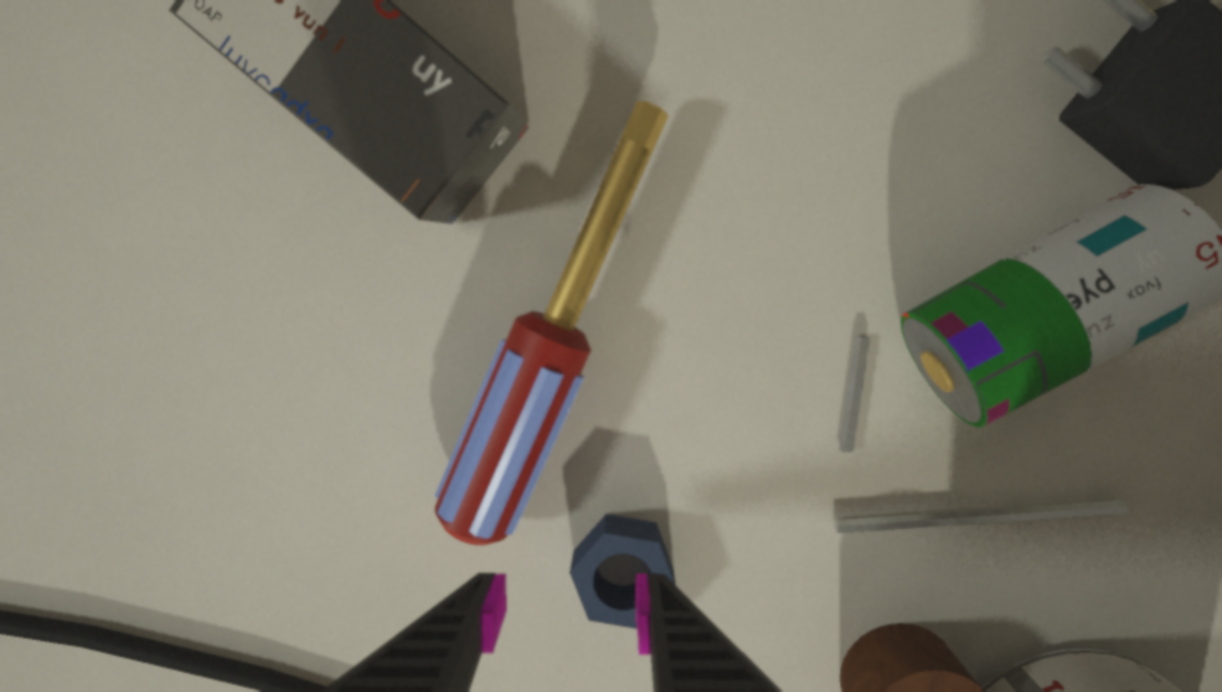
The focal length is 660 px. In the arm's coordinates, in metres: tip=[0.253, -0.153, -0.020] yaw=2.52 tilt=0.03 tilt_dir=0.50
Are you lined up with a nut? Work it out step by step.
Nut: at (607, 542)
Going straight down, the gripper lands at: (583, 514)
Gap right in the image ≈ 0.007 m
Gap up in the image ≈ -0.003 m
Image right, in the arm's axes = (cos(yaw), sin(yaw)) = (cos(2.52), sin(2.52)) = (-0.813, 0.582)
Image up, in the arm's axes = (-sin(yaw), cos(yaw)) = (-0.582, -0.813)
Move = gap right · image right + gap up · image up = 0.007 · (-0.813, 0.582) + (-0.003) · (-0.582, -0.813) = (-0.004, 0.007) m
Target = tip + move = (0.253, -0.153) + (-0.004, 0.007) = (0.249, -0.146) m
Length of the move = √((-0.004)² + 0.007²) = 0.008 m
Lined up (within 0.02 m)? 0.008 < 0.02, so yes
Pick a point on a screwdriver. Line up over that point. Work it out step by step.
Screwdriver: at (538, 368)
Going straight down, the gripper lands at: (583, 514)
Gap right in the image ≈ -0.010 m
Gap up in the image ≈ 0.046 m
Image right, in the arm's axes = (cos(yaw), sin(yaw)) = (cos(2.52), sin(2.52)) = (-0.813, 0.582)
Image up, in the arm's axes = (-sin(yaw), cos(yaw)) = (-0.582, -0.813)
Move = gap right · image right + gap up · image up = -0.010 · (-0.813, 0.582) + 0.046 · (-0.582, -0.813) = (-0.019, -0.043) m
Target = tip + move = (0.253, -0.153) + (-0.019, -0.043) = (0.234, -0.196) m
Length of the move = √((-0.019)² + (-0.043)²) = 0.047 m
Lined up already (within 0.02 m)? 0.047 ≥ 0.02, so no
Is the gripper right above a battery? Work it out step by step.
Battery: at (1067, 302)
Going straight down, the gripper lands at: (583, 514)
Gap right in the image ≈ 0.109 m
Gap up in the image ≈ 0.064 m
Image right, in the arm's axes = (cos(yaw), sin(yaw)) = (cos(2.52), sin(2.52)) = (-0.813, 0.582)
Image up, in the arm's axes = (-sin(yaw), cos(yaw)) = (-0.582, -0.813)
Move = gap right · image right + gap up · image up = 0.109 · (-0.813, 0.582) + 0.064 · (-0.582, -0.813) = (-0.126, 0.011) m
Target = tip + move = (0.253, -0.153) + (-0.126, 0.011) = (0.127, -0.142) m
Length of the move = √((-0.126)² + 0.011²) = 0.126 m
Lined up (within 0.02 m)? 0.126 ≥ 0.02, so no
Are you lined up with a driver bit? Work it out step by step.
Driver bit: at (853, 394)
Going straight down, the gripper lands at: (583, 514)
Gap right in the image ≈ 0.073 m
Gap up in the image ≈ 0.037 m
Image right, in the arm's axes = (cos(yaw), sin(yaw)) = (cos(2.52), sin(2.52)) = (-0.813, 0.582)
Image up, in the arm's axes = (-sin(yaw), cos(yaw)) = (-0.582, -0.813)
Move = gap right · image right + gap up · image up = 0.073 · (-0.813, 0.582) + 0.037 · (-0.582, -0.813) = (-0.081, 0.012) m
Target = tip + move = (0.253, -0.153) + (-0.081, 0.012) = (0.172, -0.141) m
Length of the move = √((-0.081)² + 0.012²) = 0.082 m
Lined up (within 0.02 m)? 0.082 ≥ 0.02, so no
